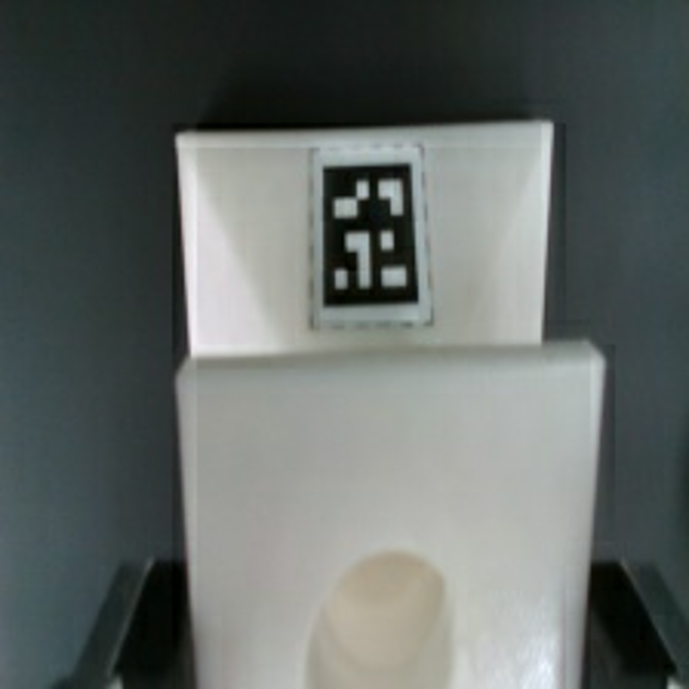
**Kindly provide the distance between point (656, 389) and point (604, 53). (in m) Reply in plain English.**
It comes to 0.054 m.

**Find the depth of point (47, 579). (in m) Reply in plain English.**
The camera is 0.139 m from point (47, 579).

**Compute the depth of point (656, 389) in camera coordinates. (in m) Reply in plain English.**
Approximately 0.134 m.

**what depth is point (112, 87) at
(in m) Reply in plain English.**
It's 0.121 m away.

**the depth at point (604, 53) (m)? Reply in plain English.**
The camera is 0.122 m from point (604, 53).

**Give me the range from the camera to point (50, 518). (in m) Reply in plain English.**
I'd say 0.137 m.

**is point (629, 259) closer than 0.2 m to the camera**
yes

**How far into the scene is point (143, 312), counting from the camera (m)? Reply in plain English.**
I'd say 0.130 m.

